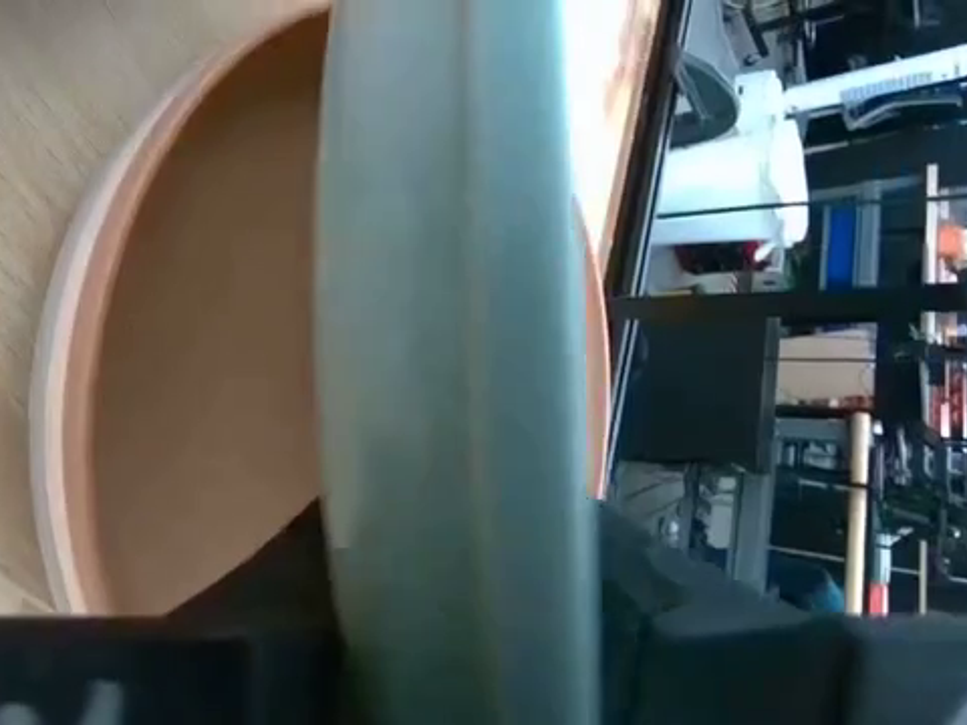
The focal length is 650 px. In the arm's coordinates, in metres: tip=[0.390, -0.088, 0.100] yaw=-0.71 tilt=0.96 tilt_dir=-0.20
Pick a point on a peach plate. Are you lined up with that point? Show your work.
Peach plate: pixel (182, 363)
Going straight down, the gripper lands at: (218, 453)
Gap right in the image ≈ -0.010 m
Gap up in the image ≈ 0.021 m
Image right, in the arm's axes = (cos(yaw), sin(yaw)) = (cos(-0.71), sin(-0.71)) = (0.758, -0.652)
Image up, in the arm's axes = (-sin(yaw), cos(yaw)) = (0.652, 0.758)
Move = gap right × image right + gap up × image up = -0.010 × (0.758, -0.652) + 0.021 × (0.652, 0.758) = (0.006, 0.022) m
Target = tip + move = (0.390, -0.088) + (0.006, 0.022) = (0.396, -0.066) m
Length of the move = √(0.006² + 0.022²) = 0.023 m
Lined up (within 0.02 m)? 0.023 ≥ 0.02, so no
